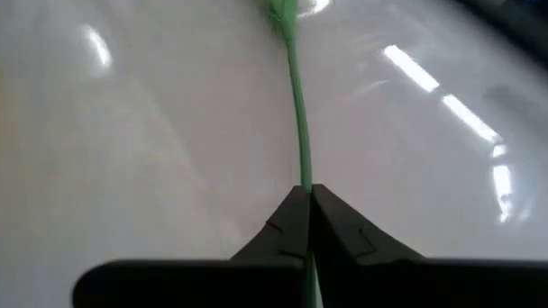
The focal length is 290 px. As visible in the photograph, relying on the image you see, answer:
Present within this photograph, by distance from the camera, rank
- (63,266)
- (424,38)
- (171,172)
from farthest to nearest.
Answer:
(424,38), (171,172), (63,266)

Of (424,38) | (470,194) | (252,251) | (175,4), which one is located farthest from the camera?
(424,38)

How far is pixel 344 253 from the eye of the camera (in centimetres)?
6.5

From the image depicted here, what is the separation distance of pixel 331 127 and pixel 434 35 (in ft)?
0.577

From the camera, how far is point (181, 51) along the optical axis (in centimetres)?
17.7

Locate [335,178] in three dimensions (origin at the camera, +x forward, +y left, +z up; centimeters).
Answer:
(14.8, -3.1, -1.3)

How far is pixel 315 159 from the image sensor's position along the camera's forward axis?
0.152m

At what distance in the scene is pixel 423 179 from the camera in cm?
16.1

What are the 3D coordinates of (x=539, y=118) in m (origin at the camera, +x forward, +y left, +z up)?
(0.223, -0.206, 0.028)

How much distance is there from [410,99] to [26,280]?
0.219 meters

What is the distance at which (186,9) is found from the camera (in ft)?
0.663

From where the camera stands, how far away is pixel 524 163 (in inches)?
7.41

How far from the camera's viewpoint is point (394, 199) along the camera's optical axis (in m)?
0.149

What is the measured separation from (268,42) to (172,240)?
5.70 inches

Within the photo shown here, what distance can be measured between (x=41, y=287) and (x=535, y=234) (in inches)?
8.93

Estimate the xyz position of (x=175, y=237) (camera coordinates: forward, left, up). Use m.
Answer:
(0.116, 0.039, -0.033)

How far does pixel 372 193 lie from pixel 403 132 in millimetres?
54

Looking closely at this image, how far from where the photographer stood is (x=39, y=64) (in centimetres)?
14.9

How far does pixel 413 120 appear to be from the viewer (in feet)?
0.617

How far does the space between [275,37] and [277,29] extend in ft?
0.035

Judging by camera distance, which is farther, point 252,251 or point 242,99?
point 242,99

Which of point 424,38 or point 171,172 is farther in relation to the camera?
point 424,38

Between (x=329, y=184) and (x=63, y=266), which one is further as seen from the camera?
(x=329, y=184)
